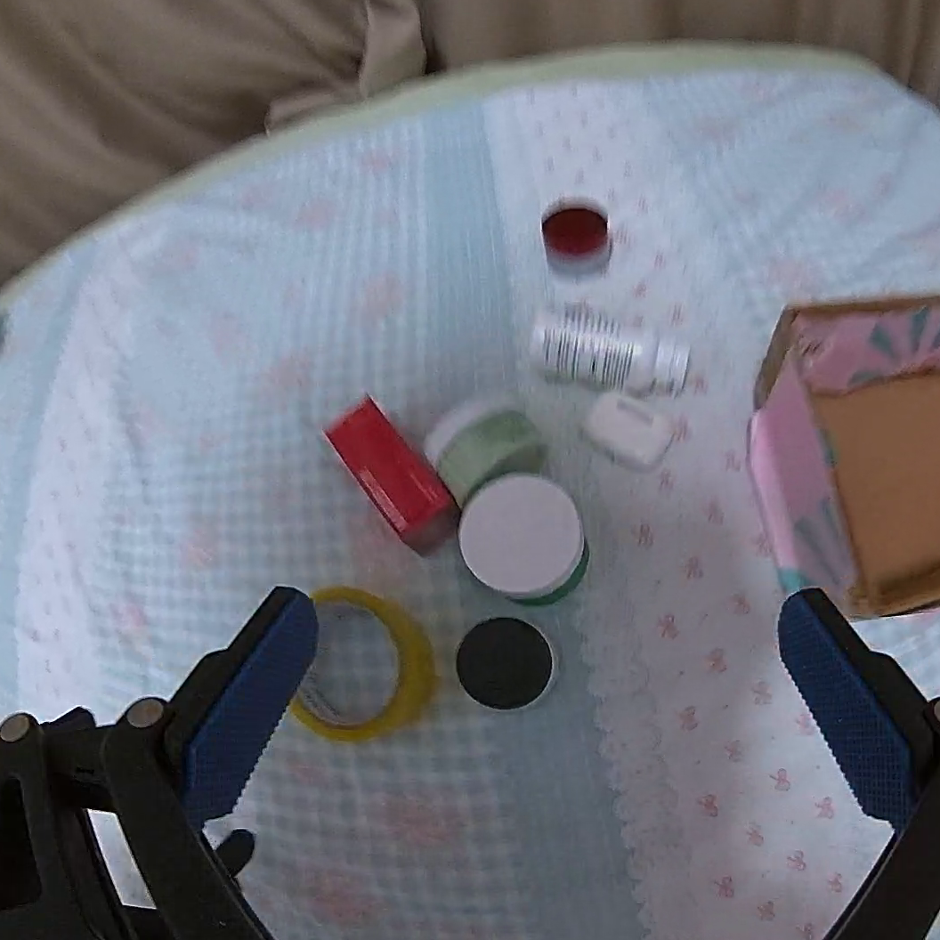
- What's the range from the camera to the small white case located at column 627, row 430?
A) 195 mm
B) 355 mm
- B) 355 mm
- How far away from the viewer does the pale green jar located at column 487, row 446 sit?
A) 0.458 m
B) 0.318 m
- B) 0.318 m
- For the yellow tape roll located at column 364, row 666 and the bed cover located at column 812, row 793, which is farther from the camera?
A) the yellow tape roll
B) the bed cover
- A) the yellow tape roll
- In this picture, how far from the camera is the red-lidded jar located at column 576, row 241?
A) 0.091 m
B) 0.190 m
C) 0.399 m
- C) 0.399 m
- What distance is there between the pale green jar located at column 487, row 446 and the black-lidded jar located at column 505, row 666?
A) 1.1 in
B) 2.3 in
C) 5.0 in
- C) 5.0 in
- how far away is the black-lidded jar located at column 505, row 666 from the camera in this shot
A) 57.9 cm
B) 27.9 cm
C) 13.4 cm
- B) 27.9 cm
